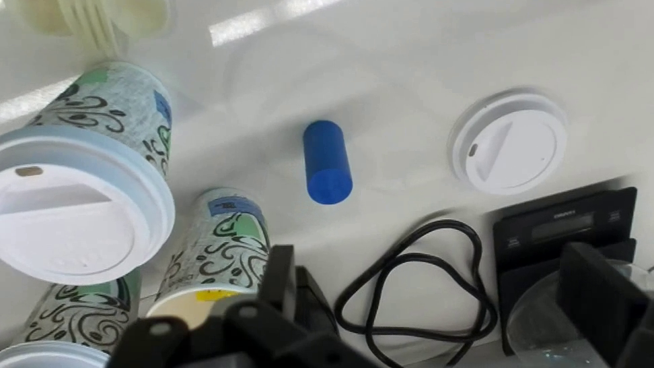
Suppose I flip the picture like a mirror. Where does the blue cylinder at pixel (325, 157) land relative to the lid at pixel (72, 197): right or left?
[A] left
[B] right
[A]

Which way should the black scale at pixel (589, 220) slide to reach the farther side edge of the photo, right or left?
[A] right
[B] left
[B]

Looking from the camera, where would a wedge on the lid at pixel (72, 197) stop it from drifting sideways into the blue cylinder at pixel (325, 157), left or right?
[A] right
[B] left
[A]

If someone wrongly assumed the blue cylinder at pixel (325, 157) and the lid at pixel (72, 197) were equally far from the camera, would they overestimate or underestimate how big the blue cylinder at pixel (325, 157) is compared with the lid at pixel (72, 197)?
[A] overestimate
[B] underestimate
[B]

